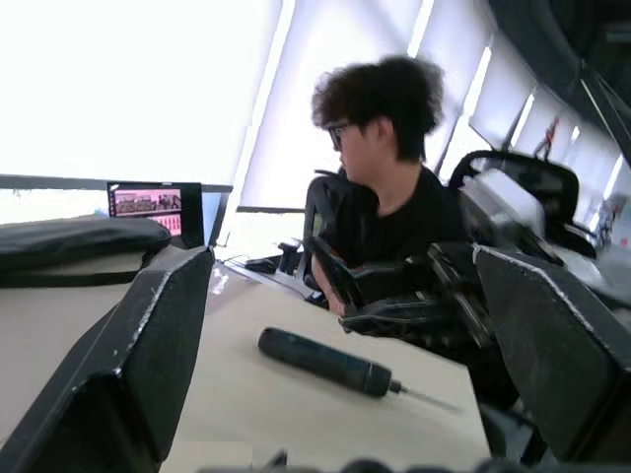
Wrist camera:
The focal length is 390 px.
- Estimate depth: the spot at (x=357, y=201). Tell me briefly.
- 90.9 centimetres from the camera.
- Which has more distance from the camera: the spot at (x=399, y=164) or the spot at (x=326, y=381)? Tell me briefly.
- It would be the spot at (x=399, y=164).
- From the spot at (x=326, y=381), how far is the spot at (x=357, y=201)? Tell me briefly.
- The distance is about 51.0 centimetres.
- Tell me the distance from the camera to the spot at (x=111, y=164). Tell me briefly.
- 99.0 centimetres from the camera.
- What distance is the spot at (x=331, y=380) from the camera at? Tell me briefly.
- The spot at (x=331, y=380) sits about 48.0 centimetres away.
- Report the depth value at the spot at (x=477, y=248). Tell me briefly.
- Its depth is about 10.6 centimetres.
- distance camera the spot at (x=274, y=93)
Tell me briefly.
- 154.1 centimetres from the camera.
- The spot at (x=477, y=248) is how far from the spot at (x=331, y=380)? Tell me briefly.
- Around 41.4 centimetres, point to point.
